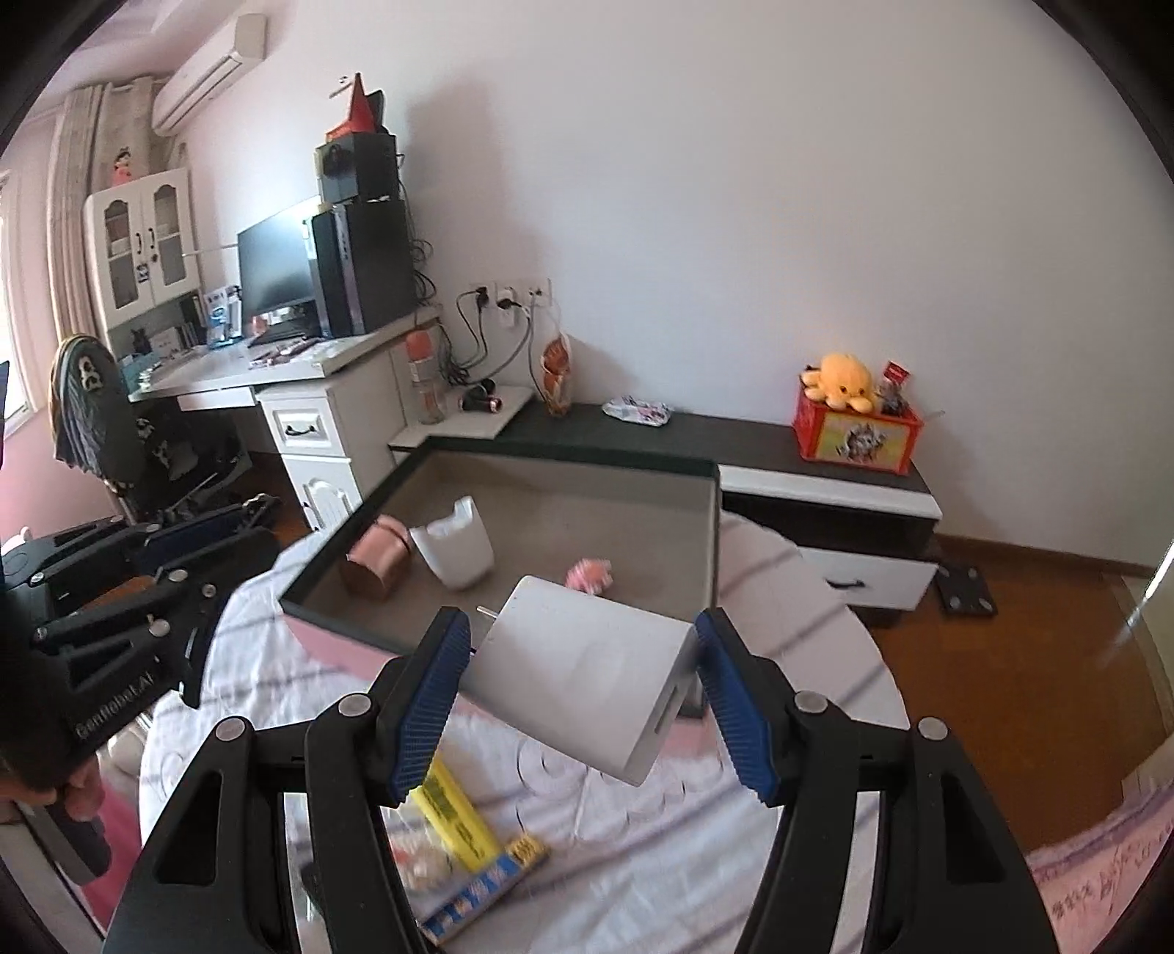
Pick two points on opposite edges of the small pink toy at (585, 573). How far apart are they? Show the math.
True span: about 3.2 cm
Endpoints: (569, 569), (612, 581)
Span in pixels = sqrt((612 - 569)^2 + (581 - 569)^2) = 45 px
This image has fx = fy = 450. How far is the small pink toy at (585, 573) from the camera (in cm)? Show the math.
Depth = focal length * true span / span in pixels = 450 * 3.2 / 45 = 32.0 cm
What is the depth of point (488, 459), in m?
0.430
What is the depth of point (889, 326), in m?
0.978
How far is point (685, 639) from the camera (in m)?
0.095
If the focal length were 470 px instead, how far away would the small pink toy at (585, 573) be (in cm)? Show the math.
Depth = focal length * true span / span in pixels = 470 * 3.2 / 45 = 33.4 cm
